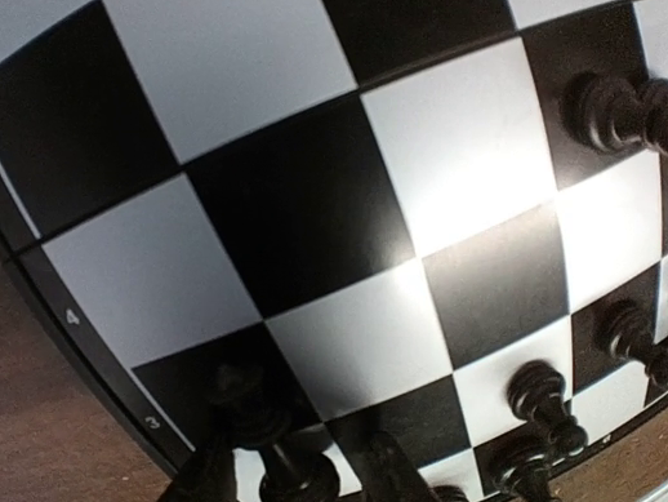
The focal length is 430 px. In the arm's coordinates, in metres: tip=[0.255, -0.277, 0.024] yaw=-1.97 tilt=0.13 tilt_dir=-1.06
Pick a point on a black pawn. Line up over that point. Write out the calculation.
Black pawn: pixel (537, 386)
Going straight down, the gripper lands at: (299, 445)
Error right in the image ≈ 0.055 m
Error up in the image ≈ 0.017 m
Image right, in the arm's axes = (cos(yaw), sin(yaw)) = (cos(-1.97), sin(-1.97)) = (-0.389, -0.921)
Image up, in the arm's axes = (-sin(yaw), cos(yaw)) = (0.921, -0.389)
Move = error right · image right + error up · image up = 0.055 · (-0.389, -0.921) + 0.017 · (0.921, -0.389) = (-0.006, -0.057) m
Goal = tip + move = (0.255, -0.277) + (-0.006, -0.057) = (0.249, -0.334) m
Length of the move = √((-0.006)² + (-0.057)²) = 0.057 m
Already lined up (within 0.02 m)? 0.057 ≥ 0.02, so no
